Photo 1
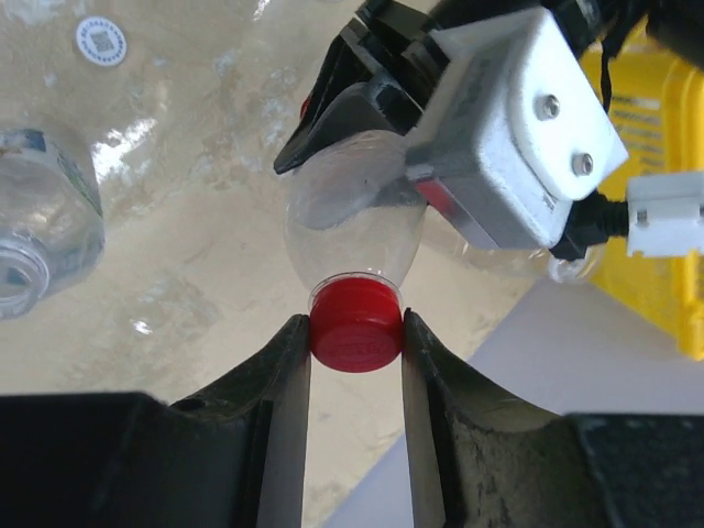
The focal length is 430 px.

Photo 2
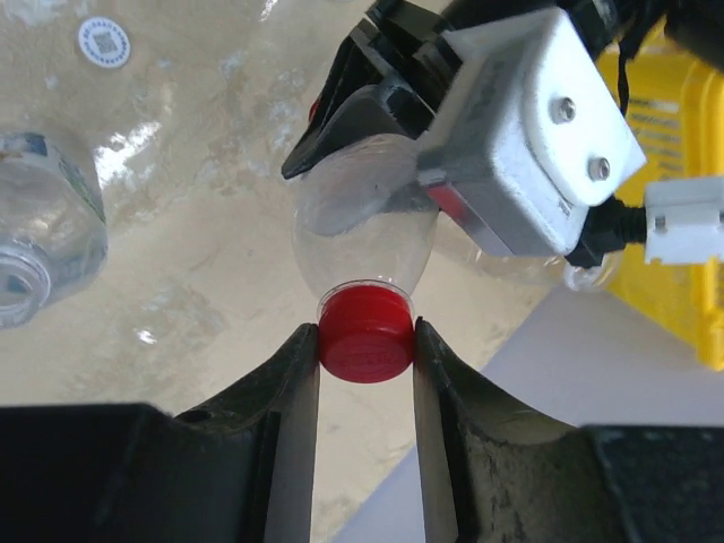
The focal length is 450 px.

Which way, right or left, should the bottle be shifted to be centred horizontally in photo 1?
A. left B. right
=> B
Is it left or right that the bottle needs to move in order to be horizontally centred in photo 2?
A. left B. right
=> B
